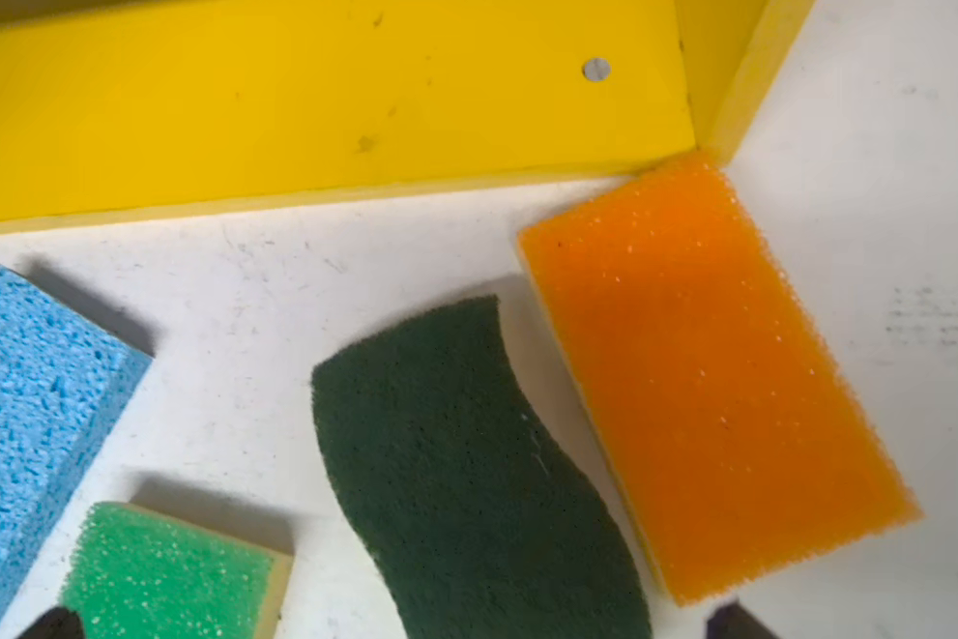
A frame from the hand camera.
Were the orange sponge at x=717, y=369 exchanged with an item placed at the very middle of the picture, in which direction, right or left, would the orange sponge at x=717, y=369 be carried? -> left
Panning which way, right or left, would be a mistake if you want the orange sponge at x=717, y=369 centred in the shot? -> left
